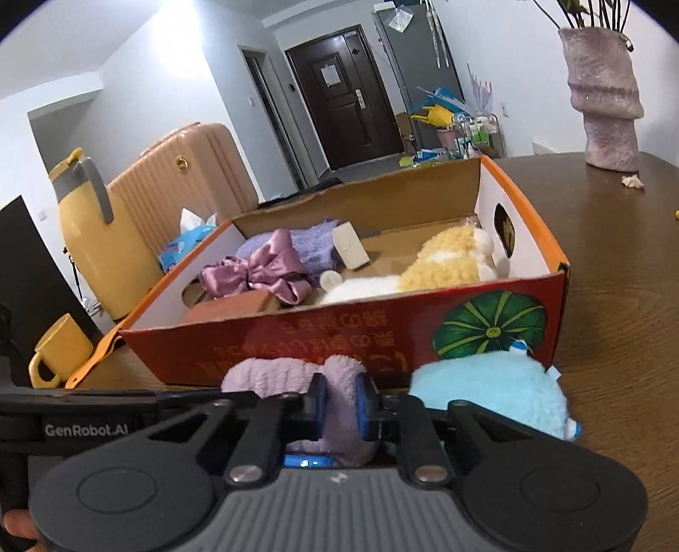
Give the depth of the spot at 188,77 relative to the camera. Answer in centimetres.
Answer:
202.3 centimetres
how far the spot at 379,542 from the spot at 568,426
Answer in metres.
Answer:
0.109 metres
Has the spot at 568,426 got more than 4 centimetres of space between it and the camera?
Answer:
yep
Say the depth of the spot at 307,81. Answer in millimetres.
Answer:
3773 millimetres
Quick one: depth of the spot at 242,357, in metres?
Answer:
0.198 metres
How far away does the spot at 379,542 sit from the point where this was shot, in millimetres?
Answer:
37 millimetres
